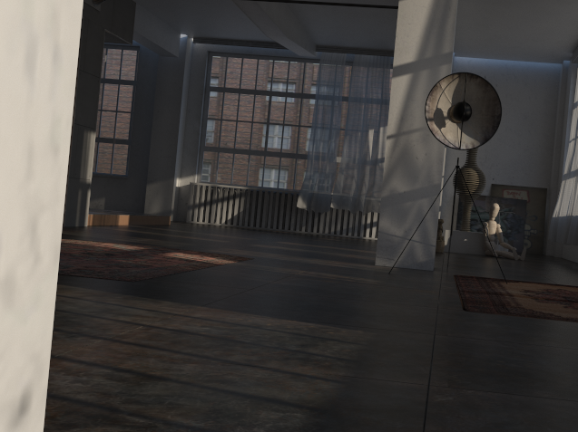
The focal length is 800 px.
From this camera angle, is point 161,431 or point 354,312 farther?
point 354,312

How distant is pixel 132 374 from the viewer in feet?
7.50

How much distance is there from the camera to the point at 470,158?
1352 centimetres

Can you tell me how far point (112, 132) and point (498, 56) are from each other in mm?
8490

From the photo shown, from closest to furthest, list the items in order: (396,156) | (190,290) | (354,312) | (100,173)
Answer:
(354,312) < (190,290) < (396,156) < (100,173)

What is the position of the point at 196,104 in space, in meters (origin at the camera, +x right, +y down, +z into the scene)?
(-2.00, -2.43, 17.75)

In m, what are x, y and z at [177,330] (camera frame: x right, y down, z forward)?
(-0.42, 0.43, 3.10)

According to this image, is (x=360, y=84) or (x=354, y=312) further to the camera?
(x=360, y=84)

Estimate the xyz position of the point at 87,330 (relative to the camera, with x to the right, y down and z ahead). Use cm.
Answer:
(-71, 41, 296)

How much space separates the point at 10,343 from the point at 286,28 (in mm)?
14014

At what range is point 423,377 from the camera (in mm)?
2528

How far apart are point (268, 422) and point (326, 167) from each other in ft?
49.3

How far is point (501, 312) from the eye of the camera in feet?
15.0

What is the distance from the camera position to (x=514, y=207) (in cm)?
1628

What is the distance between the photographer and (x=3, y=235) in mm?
354

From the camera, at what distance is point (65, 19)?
0.39 meters

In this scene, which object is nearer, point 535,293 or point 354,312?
point 354,312

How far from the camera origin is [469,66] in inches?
653

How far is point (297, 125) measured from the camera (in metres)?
17.3

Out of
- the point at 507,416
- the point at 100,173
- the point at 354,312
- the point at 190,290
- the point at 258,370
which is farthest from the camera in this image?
the point at 100,173

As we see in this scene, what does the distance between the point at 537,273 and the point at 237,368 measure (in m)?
7.33

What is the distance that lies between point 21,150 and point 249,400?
178 centimetres

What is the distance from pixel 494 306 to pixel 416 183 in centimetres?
326
